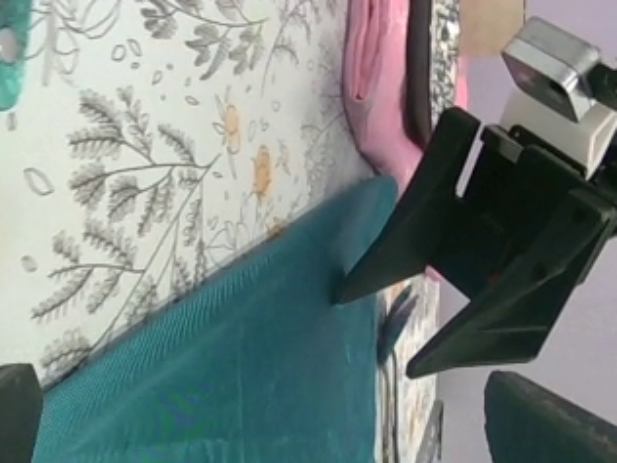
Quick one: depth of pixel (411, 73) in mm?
594 mm

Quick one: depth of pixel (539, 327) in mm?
408 mm

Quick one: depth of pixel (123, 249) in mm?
198 mm

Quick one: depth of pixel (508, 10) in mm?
782 mm

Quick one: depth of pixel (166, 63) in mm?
220 mm

